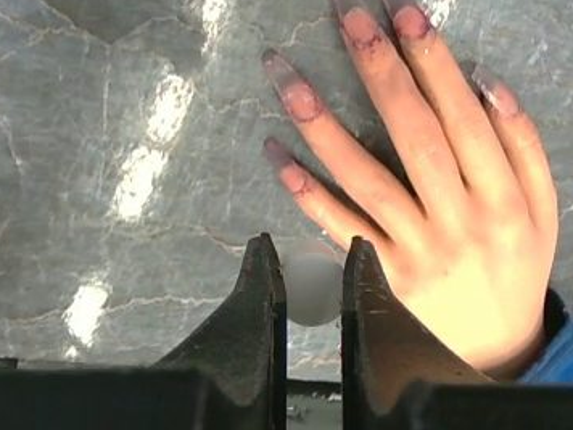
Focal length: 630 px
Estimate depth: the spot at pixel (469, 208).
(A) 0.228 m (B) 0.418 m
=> A
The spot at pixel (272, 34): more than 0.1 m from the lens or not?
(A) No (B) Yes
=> B
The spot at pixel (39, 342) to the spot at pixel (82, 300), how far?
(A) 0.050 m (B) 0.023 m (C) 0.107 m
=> B
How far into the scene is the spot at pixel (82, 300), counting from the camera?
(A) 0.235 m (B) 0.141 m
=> A
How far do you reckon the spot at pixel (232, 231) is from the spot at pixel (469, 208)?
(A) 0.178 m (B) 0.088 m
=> B
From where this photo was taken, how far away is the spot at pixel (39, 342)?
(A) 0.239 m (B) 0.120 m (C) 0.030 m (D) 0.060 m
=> A
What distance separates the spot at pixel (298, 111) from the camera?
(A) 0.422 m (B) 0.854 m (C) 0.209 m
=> C
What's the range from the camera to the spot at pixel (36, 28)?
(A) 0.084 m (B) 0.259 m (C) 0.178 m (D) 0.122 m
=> C
